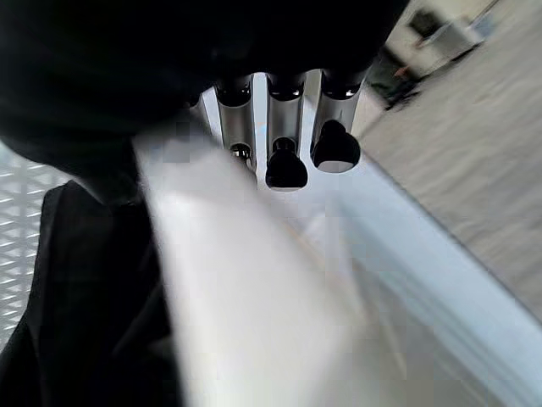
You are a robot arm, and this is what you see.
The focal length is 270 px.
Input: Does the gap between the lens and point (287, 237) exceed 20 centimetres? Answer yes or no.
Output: no
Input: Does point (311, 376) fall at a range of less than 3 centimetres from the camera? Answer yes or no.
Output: no
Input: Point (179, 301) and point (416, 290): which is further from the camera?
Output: That's point (416, 290).
